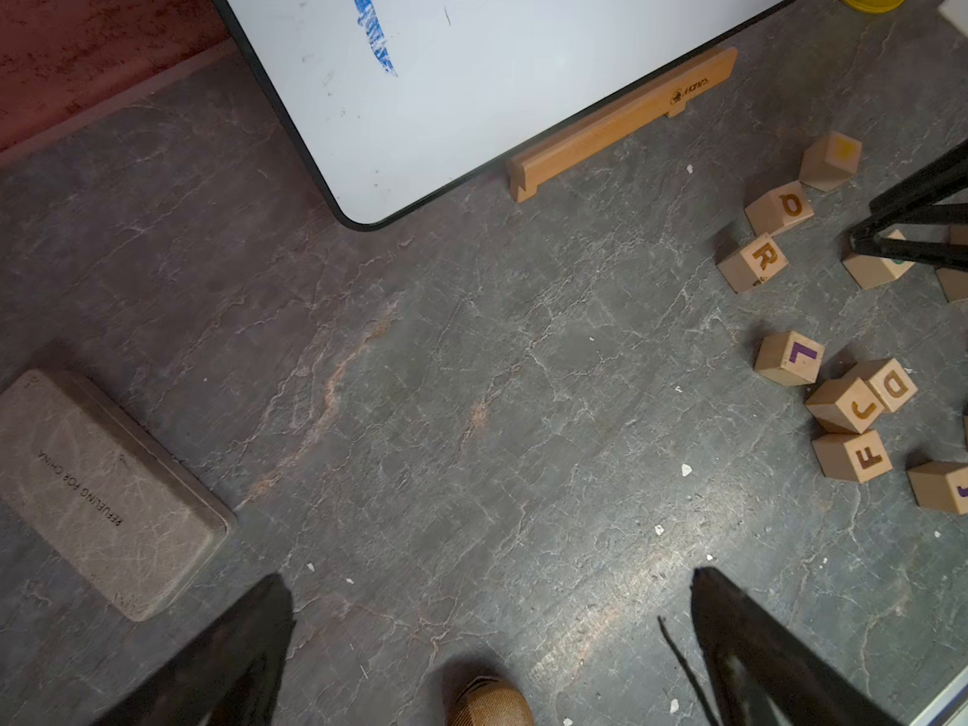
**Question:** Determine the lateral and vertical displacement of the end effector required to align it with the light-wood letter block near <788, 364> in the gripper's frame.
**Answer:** Right by 226 millimetres, down by 54 millimetres.

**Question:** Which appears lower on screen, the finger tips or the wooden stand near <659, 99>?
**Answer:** The finger tips.

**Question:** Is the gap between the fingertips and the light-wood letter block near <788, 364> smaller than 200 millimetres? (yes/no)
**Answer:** No.

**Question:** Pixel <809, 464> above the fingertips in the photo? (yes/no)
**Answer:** Yes.

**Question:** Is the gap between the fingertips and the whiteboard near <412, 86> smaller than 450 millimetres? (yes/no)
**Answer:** Yes.

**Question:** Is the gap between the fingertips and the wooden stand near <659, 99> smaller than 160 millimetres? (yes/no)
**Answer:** No.

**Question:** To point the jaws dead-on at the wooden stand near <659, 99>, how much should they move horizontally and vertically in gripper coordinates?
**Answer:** Right by 124 millimetres, up by 113 millimetres.

